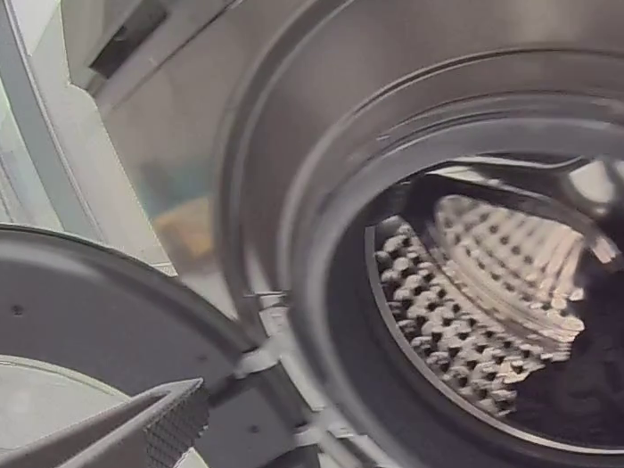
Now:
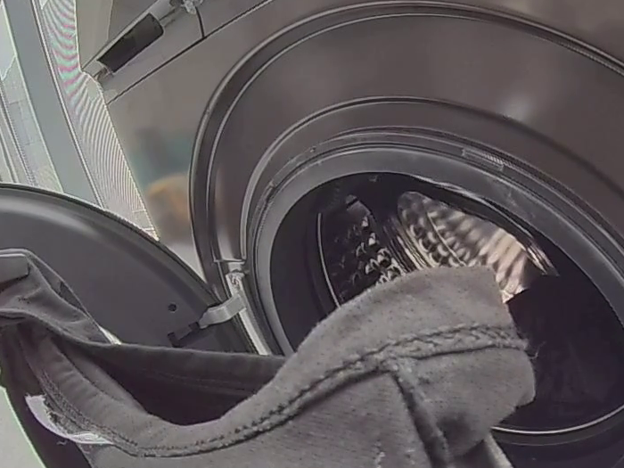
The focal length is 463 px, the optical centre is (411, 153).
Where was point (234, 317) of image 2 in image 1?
[277, 363]
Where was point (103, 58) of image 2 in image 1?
[96, 63]
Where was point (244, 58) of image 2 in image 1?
[282, 25]
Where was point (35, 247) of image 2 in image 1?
[26, 297]
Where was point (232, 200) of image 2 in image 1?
[265, 217]
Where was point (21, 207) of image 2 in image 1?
[11, 251]
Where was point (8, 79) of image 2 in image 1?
[1, 128]
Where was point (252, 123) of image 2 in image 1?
[295, 112]
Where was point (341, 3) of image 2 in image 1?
out of view
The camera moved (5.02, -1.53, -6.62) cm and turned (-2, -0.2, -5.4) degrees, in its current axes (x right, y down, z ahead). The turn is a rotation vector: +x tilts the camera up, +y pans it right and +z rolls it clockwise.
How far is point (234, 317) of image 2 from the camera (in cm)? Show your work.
Match in image 1: (277, 363)
Lens distortion: too large to triangulate
Estimated depth ≈ 40.2 cm
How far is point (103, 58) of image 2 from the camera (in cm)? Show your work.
Match in image 1: (96, 63)
Lens distortion: too large to triangulate
Estimated depth ≈ 37.0 cm
